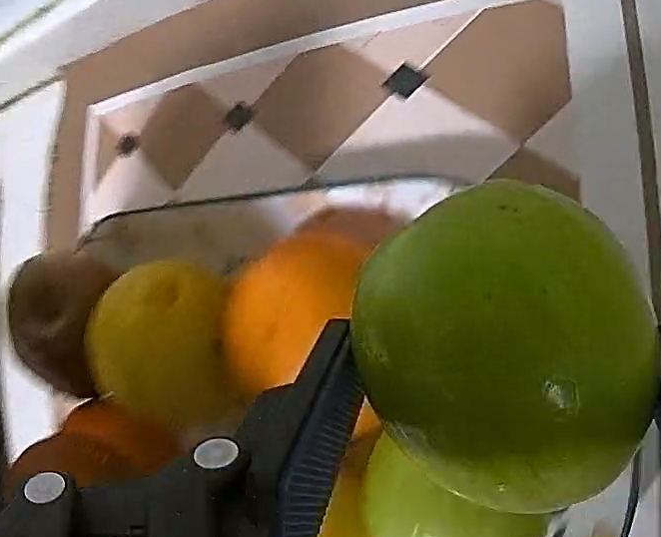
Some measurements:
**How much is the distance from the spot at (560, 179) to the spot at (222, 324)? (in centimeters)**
Approximately 12.2 centimeters.

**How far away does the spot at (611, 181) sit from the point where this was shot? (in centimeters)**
Approximately 17.4 centimeters.

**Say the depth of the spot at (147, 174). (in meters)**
Approximately 0.300 meters.

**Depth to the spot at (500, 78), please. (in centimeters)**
Approximately 19.5 centimeters.

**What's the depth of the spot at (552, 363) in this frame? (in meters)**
Approximately 0.086 meters.

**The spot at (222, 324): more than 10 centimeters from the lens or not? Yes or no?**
Yes.

